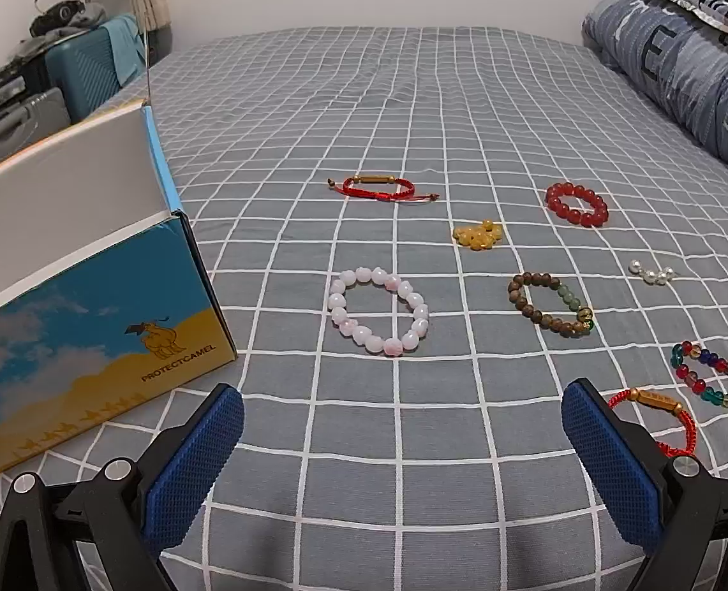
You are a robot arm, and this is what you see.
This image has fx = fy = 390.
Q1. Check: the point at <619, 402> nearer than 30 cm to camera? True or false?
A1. True.

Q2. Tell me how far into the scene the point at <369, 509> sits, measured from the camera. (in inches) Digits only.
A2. 6.7

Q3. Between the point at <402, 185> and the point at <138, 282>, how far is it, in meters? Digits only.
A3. 0.289

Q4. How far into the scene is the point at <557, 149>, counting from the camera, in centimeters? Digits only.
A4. 48.5

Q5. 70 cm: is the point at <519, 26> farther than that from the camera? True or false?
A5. True.

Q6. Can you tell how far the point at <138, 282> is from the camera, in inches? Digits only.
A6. 6.9

